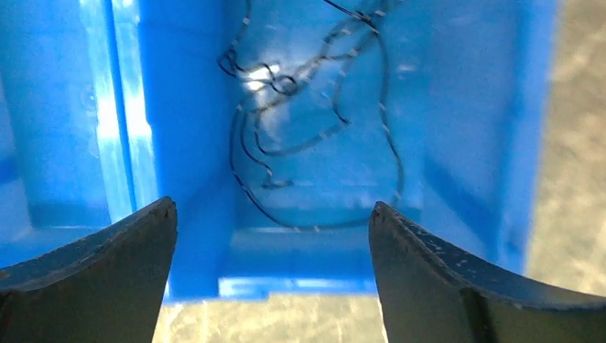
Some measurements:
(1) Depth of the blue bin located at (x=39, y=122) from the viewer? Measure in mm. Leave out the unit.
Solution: 259
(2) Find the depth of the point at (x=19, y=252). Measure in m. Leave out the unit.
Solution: 0.256
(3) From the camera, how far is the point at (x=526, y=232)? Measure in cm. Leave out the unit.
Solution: 15.1
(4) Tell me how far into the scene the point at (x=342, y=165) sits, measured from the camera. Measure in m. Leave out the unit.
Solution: 0.258
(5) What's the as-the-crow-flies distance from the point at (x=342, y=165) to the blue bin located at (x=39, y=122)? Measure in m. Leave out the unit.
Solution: 0.206
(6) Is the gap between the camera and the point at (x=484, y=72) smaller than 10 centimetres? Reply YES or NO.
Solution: NO
